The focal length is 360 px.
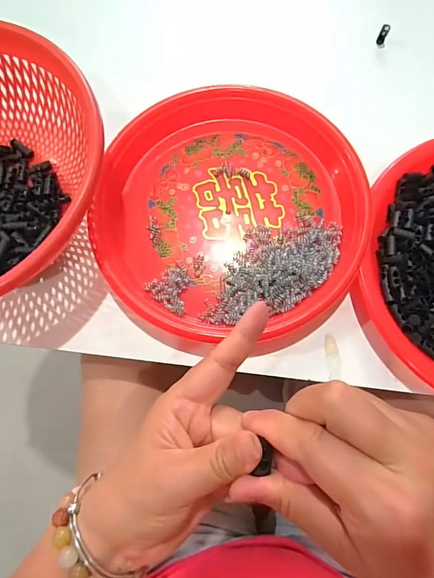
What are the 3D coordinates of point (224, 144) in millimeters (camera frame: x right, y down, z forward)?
(8, -150, 377)

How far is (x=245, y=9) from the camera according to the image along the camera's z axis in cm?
59.0

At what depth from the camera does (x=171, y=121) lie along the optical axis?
373 mm

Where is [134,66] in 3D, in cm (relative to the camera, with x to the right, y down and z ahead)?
(-14.2, -38.5, 62.8)

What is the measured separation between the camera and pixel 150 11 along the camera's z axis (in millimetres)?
589

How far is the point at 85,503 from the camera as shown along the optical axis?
0.658 feet

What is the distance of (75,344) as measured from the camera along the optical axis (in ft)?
1.109

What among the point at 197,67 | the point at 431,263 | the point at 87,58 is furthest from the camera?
the point at 197,67

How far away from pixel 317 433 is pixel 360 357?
0.606 ft

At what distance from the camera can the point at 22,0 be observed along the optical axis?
49.2 cm

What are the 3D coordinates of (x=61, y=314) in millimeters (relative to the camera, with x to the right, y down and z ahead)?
(-146, 24, 342)

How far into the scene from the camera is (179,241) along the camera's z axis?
0.352 meters

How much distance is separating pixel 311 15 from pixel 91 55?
35.8cm

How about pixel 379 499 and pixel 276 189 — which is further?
pixel 276 189

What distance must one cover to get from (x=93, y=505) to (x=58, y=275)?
0.220 metres

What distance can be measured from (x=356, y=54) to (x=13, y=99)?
1.700ft

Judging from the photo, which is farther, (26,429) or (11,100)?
(26,429)

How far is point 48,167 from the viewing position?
0.374m

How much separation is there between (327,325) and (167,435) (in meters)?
0.192

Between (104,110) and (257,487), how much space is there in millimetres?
654

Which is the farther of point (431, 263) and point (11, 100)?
point (11, 100)

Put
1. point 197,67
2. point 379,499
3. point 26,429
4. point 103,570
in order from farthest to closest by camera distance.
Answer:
point 26,429 > point 197,67 > point 103,570 > point 379,499

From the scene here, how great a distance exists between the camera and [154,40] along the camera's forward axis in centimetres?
61.9
